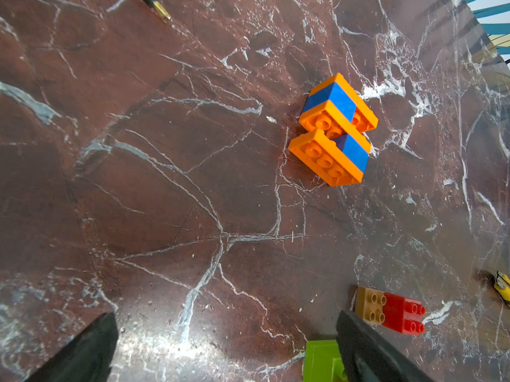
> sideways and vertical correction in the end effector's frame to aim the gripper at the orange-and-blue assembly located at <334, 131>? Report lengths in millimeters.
Right by 100mm, up by 41mm
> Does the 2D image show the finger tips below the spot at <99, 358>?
No
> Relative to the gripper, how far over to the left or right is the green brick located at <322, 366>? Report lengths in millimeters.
Right by 78mm
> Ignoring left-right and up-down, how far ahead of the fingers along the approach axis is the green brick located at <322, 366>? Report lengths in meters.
0.043m
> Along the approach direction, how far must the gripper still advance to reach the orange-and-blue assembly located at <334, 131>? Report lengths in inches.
5.8in
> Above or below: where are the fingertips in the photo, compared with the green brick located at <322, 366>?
Above
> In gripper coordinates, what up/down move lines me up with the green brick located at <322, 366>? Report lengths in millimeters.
Down by 113mm
